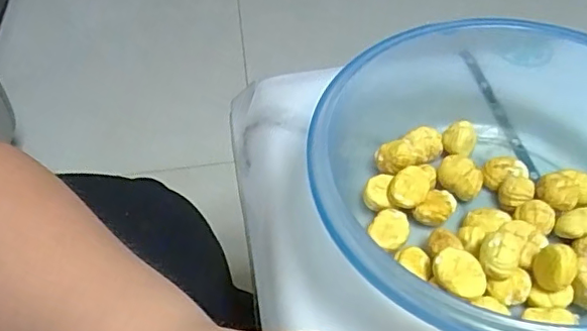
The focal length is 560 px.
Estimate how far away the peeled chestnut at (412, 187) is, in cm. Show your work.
Edges: (388, 187), (431, 187)
True size: about 2.6 cm
Size in the image = 431 - 388 = 43 px
Distance = focal length * true size / size in the image = 560 * 2.6 / 43 = 33.9 cm
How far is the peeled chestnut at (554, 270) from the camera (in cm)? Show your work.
Edges: (554, 243), (554, 291)
True size: about 2.6 cm
Size in the image = 291 - 243 = 48 px
Distance = focal length * true size / size in the image = 560 * 2.6 / 48 = 30.3 cm
